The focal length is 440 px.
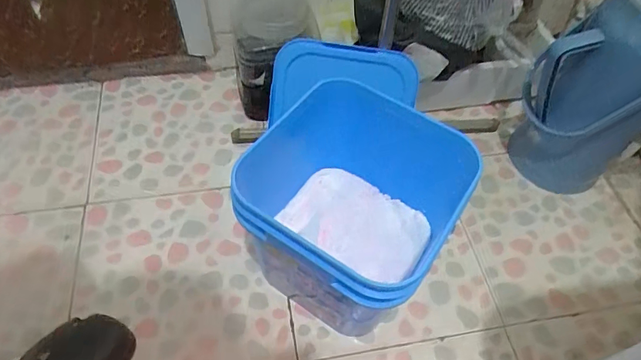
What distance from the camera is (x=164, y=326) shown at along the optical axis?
2.028ft

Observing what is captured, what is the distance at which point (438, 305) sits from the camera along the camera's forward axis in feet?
2.152

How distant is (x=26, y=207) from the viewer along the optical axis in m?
0.745

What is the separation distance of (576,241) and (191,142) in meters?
0.700

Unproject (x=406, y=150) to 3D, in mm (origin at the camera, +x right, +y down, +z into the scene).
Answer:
(126, -43, 641)

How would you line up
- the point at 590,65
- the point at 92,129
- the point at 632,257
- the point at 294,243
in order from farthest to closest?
the point at 92,129, the point at 632,257, the point at 590,65, the point at 294,243

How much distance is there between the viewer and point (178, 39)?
97.9 centimetres

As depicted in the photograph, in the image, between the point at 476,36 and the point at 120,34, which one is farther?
the point at 120,34

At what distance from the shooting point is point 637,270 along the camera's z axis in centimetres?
71.3

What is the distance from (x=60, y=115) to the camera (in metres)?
0.841

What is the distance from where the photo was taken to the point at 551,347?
24.57 inches

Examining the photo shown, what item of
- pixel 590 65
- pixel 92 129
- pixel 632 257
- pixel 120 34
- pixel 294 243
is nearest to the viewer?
pixel 294 243

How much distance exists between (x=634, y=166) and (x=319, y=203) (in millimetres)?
620

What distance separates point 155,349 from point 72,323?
0.122 m

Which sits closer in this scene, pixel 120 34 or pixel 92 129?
pixel 92 129

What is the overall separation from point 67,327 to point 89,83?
0.533 meters

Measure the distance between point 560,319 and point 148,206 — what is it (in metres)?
0.672

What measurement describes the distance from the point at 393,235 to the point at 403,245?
21 millimetres

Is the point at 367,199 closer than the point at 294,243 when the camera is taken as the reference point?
No

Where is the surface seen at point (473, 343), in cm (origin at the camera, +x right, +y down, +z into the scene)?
(21.8, 23.3, 62.5)

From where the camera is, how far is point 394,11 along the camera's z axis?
685mm

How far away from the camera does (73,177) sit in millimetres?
781

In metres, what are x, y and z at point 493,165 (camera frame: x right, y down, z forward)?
(0.319, -0.027, 0.808)
